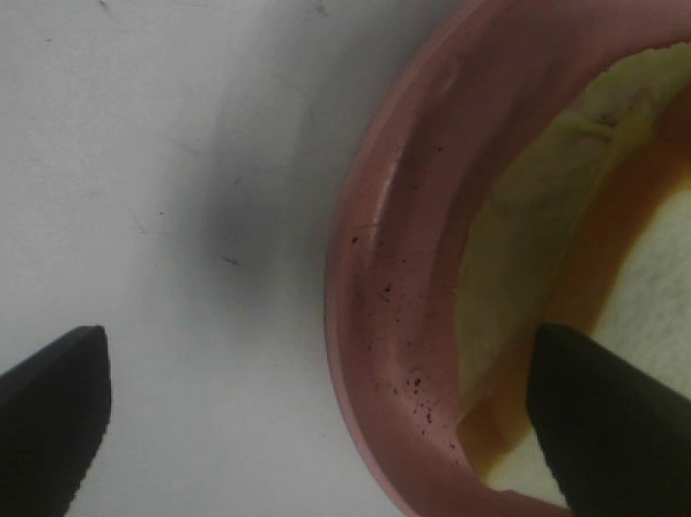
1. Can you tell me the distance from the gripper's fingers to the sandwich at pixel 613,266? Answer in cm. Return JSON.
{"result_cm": 8}
